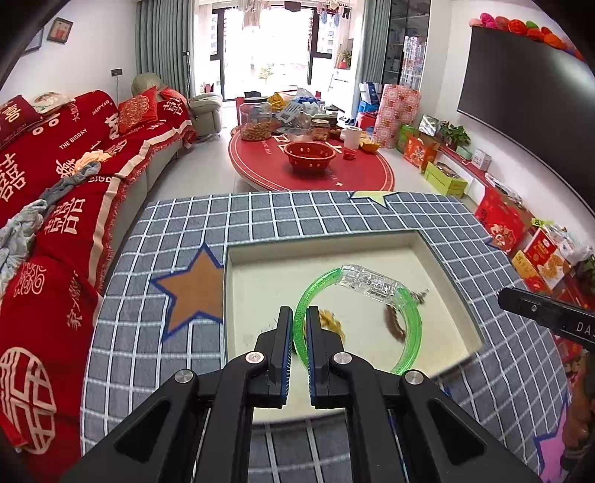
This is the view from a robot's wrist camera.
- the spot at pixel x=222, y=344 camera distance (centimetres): 23.0
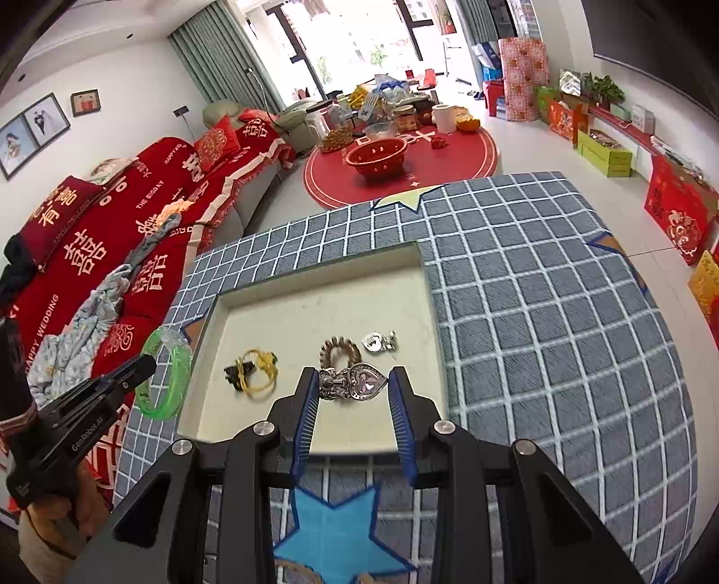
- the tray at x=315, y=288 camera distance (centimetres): 34.9
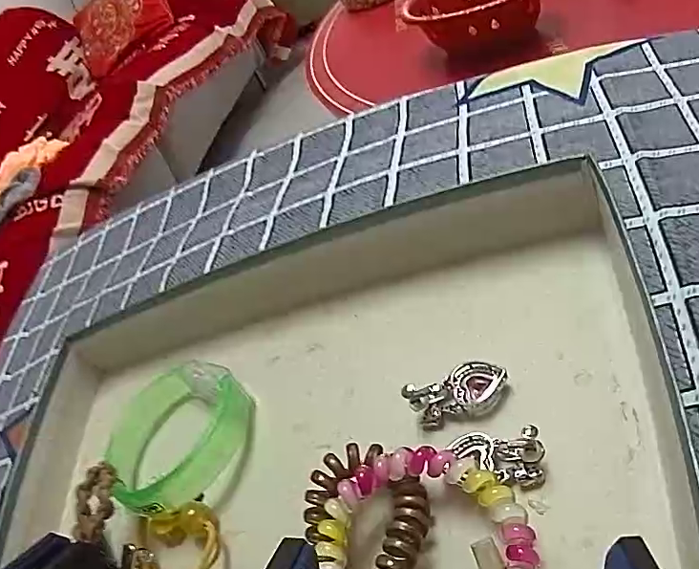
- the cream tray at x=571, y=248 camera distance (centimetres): 22.2
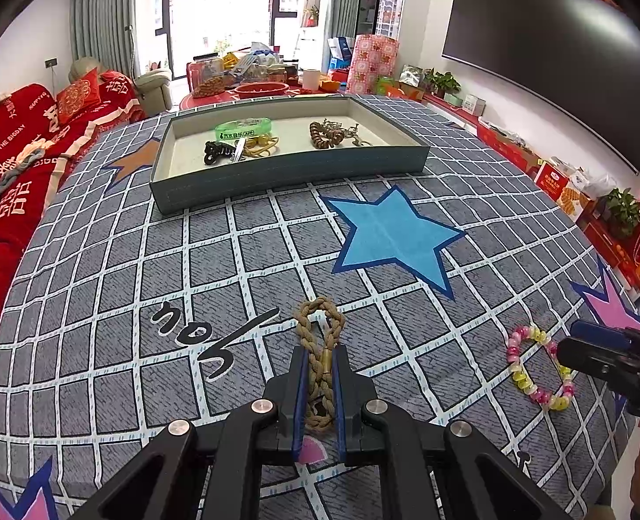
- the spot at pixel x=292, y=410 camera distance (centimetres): 7.4
